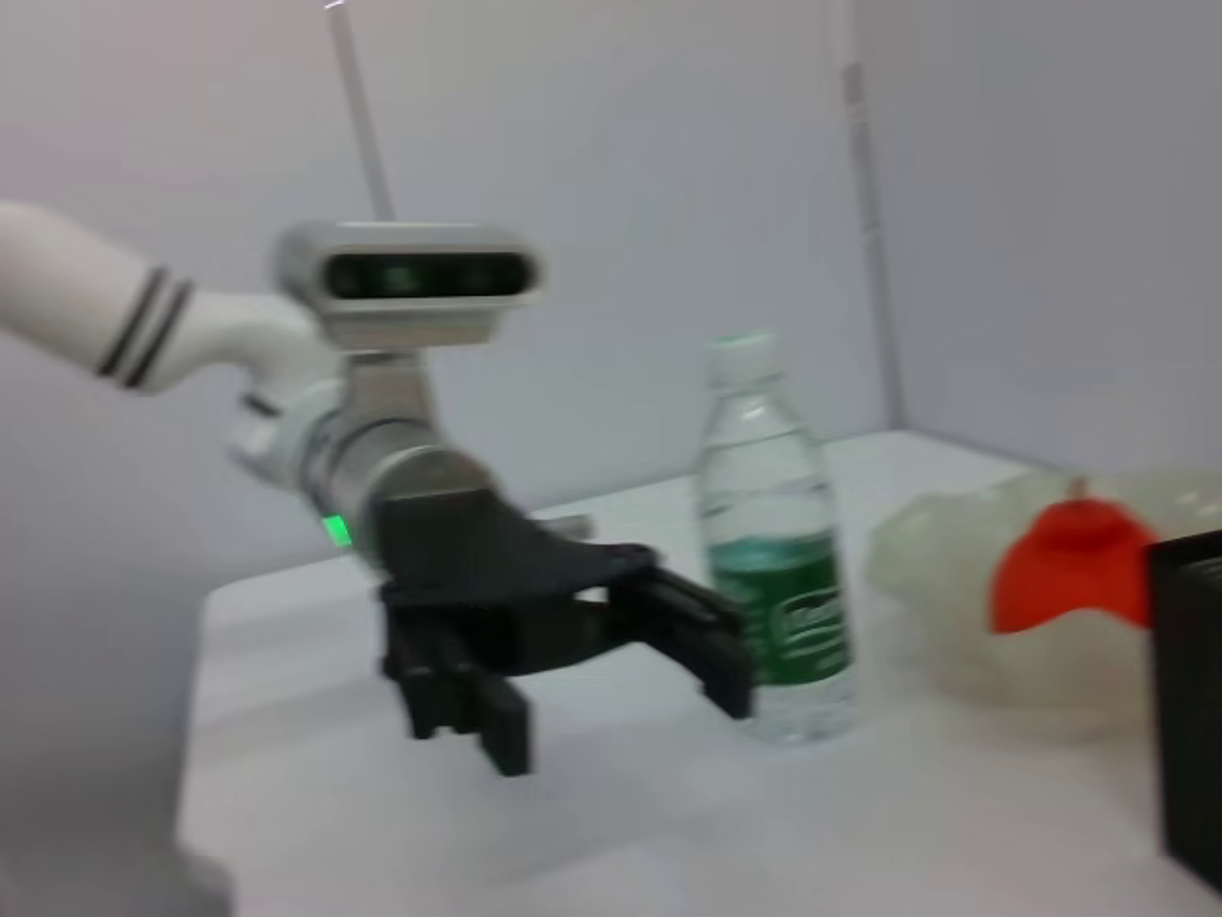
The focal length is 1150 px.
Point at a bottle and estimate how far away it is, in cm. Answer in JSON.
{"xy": [760, 478], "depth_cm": 48.0}
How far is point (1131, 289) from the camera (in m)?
0.711
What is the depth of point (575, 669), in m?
0.620
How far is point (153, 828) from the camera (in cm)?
91.7
